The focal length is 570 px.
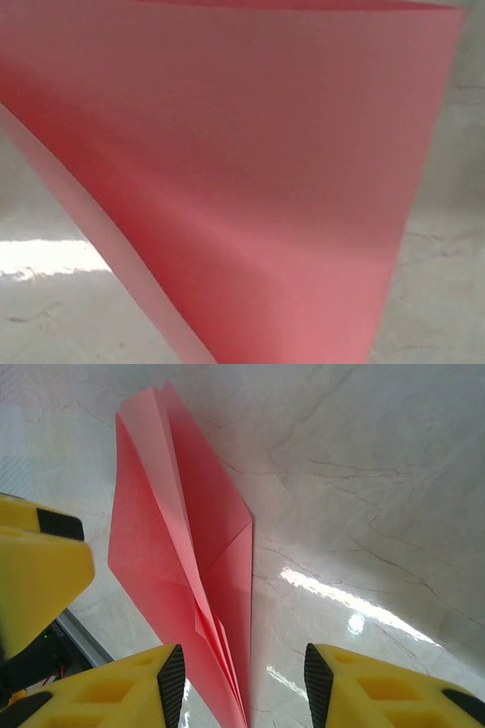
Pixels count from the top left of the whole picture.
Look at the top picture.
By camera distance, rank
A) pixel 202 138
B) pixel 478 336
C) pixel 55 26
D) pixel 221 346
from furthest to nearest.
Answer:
pixel 478 336 → pixel 221 346 → pixel 202 138 → pixel 55 26

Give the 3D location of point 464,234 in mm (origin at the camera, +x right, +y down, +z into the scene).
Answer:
(66, 16, 173)

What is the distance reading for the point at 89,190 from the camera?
0.409 feet

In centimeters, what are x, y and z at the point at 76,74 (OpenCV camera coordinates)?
(-3.4, -2.2, 11.4)

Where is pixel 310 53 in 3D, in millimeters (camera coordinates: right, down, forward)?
(15, -29, 132)

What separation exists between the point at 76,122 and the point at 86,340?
5.7 centimetres

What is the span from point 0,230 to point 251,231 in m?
0.060

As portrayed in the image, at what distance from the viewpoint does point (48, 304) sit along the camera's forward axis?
13.1 centimetres

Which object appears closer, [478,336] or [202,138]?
[202,138]

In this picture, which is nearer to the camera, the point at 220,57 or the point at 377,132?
the point at 220,57

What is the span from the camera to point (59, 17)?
0.357 ft

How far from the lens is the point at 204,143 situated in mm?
130

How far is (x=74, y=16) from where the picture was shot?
110mm

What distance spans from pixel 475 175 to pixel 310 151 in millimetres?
55

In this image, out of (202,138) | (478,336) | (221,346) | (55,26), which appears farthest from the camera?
(478,336)

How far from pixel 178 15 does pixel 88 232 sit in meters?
0.053

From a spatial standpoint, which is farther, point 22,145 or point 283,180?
point 283,180

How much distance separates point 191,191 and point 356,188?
0.046 meters

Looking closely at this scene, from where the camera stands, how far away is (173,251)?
0.138m

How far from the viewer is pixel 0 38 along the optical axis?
106 mm

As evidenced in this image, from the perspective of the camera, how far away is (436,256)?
0.173 meters

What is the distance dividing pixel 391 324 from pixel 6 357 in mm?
113

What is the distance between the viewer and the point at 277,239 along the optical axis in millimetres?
147
